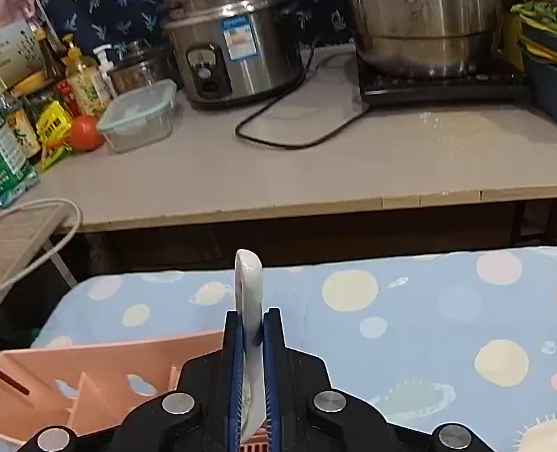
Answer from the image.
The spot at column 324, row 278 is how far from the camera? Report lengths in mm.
approximately 398 millimeters
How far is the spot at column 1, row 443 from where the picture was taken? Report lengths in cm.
approximately 29.8 centimeters
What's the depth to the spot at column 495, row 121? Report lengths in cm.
approximately 51.1 centimeters
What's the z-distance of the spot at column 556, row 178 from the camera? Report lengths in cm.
approximately 38.9 centimeters
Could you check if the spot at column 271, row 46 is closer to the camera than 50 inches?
yes
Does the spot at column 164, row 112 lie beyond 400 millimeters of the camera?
yes
